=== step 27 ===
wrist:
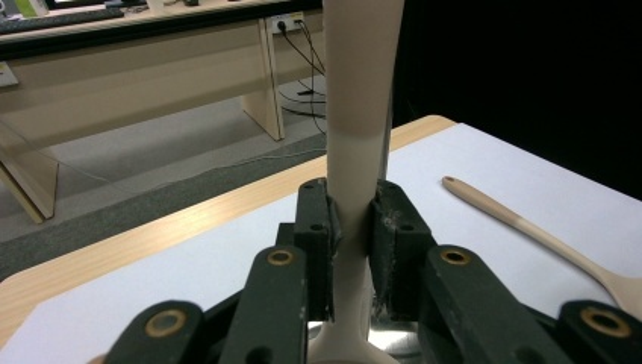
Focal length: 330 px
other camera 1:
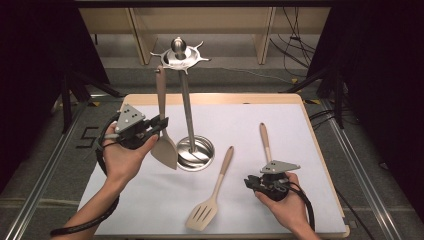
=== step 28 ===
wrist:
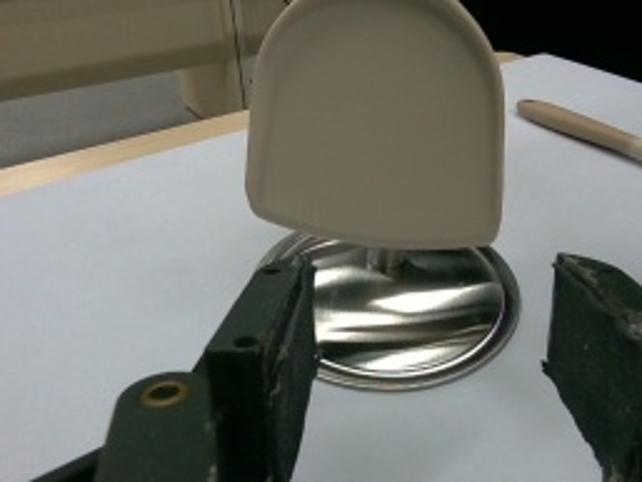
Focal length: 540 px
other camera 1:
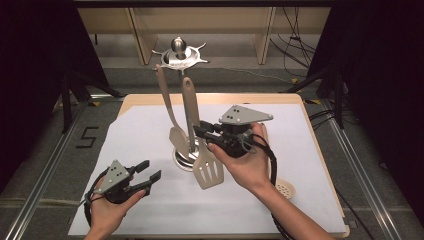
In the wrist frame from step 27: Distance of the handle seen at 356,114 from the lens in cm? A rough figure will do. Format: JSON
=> {"estimate_cm": 8}
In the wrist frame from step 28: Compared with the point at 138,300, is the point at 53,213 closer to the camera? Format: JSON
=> {"estimate": false}
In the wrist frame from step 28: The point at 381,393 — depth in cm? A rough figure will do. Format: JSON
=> {"estimate_cm": 24}
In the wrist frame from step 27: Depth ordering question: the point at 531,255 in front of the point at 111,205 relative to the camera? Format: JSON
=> {"estimate": true}
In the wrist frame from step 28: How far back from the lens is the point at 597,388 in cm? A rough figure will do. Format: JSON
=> {"estimate_cm": 8}
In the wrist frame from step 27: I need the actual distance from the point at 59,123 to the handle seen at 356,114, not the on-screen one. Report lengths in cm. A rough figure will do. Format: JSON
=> {"estimate_cm": 145}
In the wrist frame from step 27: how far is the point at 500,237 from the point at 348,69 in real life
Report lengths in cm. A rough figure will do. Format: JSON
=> {"estimate_cm": 41}
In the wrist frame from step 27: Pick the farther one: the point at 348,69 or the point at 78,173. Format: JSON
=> {"estimate": "point at 78,173"}
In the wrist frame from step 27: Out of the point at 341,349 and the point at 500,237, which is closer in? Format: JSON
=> {"estimate": "point at 341,349"}
